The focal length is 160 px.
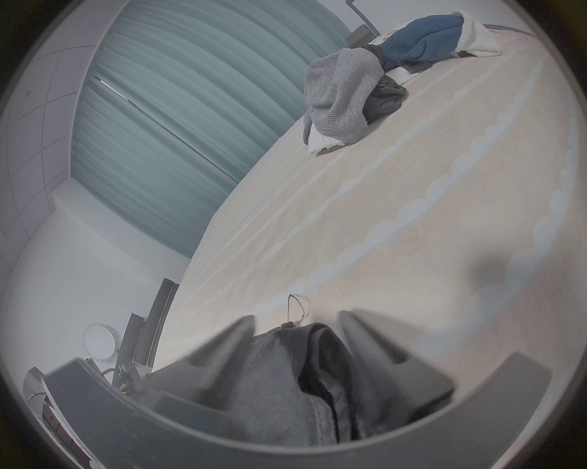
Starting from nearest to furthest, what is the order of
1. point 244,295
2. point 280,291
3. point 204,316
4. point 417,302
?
point 417,302 < point 280,291 < point 244,295 < point 204,316

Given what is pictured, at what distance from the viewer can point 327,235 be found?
0.15 m

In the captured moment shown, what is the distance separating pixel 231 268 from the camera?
0.956 feet

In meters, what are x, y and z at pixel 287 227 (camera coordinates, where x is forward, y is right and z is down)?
(0.213, -0.007, -0.010)

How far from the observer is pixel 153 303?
156.4 centimetres

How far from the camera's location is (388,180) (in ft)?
0.41

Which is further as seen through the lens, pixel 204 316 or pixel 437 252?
pixel 204 316

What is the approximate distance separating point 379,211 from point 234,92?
59.09 inches

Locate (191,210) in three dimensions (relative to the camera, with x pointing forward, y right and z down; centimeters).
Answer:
(167.6, -121.2, -29.0)

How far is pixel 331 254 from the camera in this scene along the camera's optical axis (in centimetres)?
13.3

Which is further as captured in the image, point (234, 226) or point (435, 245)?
point (234, 226)

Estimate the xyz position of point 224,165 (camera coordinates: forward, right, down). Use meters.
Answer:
(1.376, -0.661, -0.662)

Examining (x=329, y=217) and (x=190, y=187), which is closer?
(x=329, y=217)

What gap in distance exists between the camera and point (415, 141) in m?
0.12

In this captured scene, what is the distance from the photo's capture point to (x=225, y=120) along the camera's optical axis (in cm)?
110.2

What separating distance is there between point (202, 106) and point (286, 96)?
0.72 m

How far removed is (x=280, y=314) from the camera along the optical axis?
0.14 m

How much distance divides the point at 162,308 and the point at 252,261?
7.826ft

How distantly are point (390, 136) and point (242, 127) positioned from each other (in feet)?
4.60

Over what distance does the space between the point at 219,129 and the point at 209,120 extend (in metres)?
0.12

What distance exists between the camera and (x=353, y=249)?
119mm

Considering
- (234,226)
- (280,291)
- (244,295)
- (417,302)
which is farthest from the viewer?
(234,226)

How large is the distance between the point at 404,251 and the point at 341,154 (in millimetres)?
181
